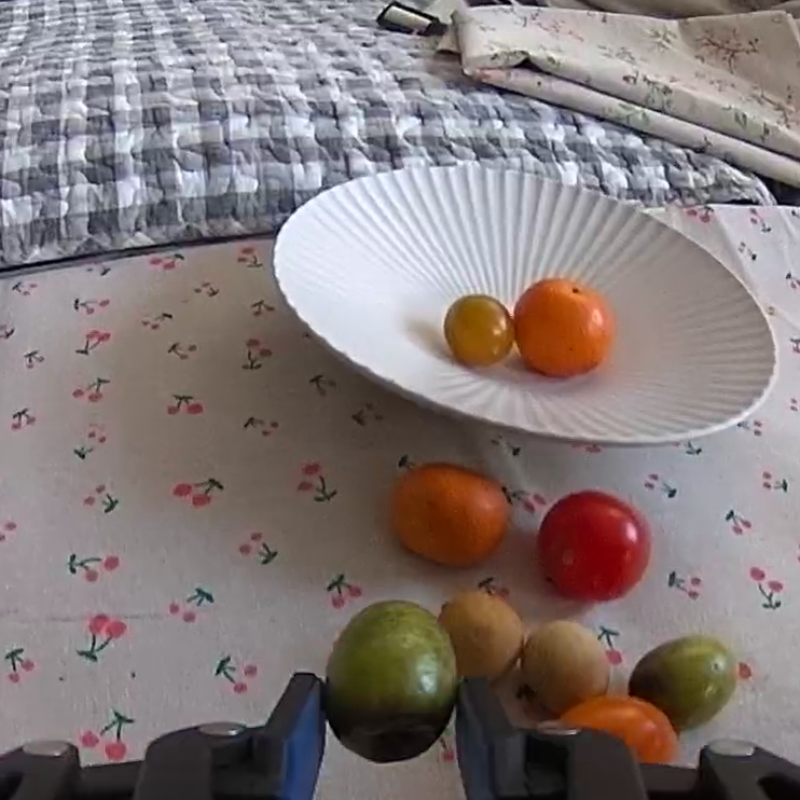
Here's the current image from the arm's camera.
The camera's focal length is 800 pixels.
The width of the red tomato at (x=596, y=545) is 3.7 centimeters.
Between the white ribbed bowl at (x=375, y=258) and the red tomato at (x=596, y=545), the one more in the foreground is the red tomato.
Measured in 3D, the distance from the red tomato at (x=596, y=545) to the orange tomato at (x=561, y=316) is 11.2 centimeters.
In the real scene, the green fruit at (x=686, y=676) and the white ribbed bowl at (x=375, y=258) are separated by 23.1 centimeters, point to point.
